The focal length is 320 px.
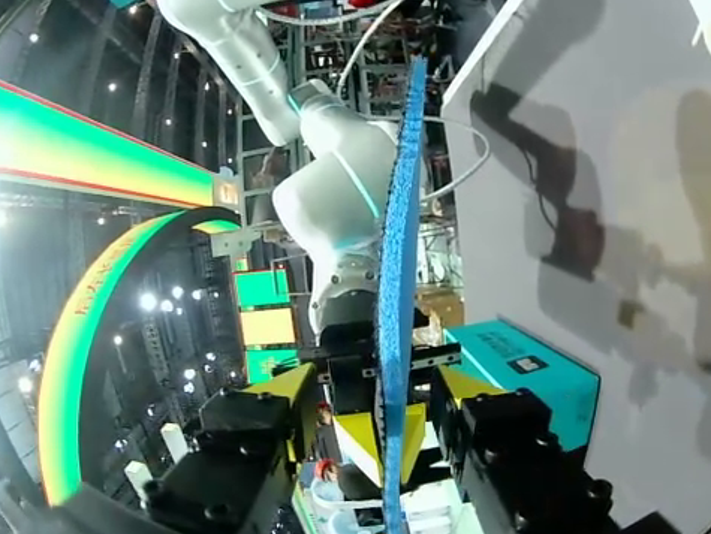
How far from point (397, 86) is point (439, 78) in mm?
433

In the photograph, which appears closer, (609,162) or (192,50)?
(609,162)

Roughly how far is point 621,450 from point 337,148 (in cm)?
55.0

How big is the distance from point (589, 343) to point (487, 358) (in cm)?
18.2

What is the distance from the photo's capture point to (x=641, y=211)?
0.24 m

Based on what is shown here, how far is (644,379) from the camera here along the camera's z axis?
0.24 m

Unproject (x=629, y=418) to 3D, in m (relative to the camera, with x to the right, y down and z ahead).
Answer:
(0.343, 0.205, 0.257)

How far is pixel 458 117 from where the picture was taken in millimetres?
769

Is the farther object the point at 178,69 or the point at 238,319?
the point at 238,319

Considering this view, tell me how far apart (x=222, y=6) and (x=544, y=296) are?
659 mm

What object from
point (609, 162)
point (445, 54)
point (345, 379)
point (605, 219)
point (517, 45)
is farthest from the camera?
point (445, 54)

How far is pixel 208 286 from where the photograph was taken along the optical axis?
5.96 meters

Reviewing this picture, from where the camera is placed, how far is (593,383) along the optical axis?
32.9 cm

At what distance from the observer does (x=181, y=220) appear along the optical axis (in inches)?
184.41

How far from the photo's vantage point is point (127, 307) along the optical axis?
393.5 cm

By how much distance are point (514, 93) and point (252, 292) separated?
21.086 ft

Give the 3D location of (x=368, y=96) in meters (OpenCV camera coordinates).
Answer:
(0.085, -1.416, 2.368)

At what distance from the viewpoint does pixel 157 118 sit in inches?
168.98

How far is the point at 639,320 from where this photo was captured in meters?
0.25

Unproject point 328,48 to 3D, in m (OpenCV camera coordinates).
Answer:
(-0.286, -1.894, 2.289)

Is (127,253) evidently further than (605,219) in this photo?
Yes

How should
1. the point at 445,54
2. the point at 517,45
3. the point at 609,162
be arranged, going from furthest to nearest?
the point at 445,54 → the point at 517,45 → the point at 609,162

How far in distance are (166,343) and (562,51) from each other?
5890 mm
